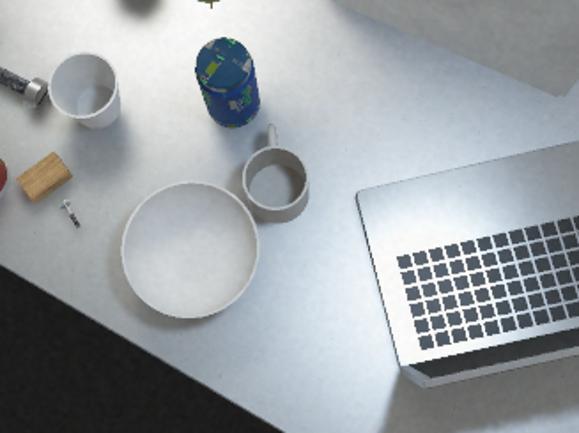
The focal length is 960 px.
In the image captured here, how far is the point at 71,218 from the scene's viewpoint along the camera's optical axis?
116.7 centimetres

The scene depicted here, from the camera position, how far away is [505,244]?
1.143m

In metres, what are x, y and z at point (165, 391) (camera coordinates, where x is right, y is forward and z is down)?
(-0.247, 1.926, 0.347)

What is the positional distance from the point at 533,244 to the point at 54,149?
1.943ft

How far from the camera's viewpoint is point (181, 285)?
115.0cm

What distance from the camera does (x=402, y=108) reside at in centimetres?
119.4

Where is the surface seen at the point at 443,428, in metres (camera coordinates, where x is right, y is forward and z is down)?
(0.171, 1.115, 0.237)

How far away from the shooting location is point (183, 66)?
1214mm

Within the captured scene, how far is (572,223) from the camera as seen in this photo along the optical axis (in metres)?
1.147

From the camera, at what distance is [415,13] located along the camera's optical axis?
3.776 ft

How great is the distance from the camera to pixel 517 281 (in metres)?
1.134

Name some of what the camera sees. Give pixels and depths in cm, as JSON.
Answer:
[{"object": "mug", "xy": [277, 182], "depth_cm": 117.5}, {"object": "bowl", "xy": [190, 250], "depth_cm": 116.0}, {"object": "block", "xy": [45, 177], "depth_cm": 116.6}]
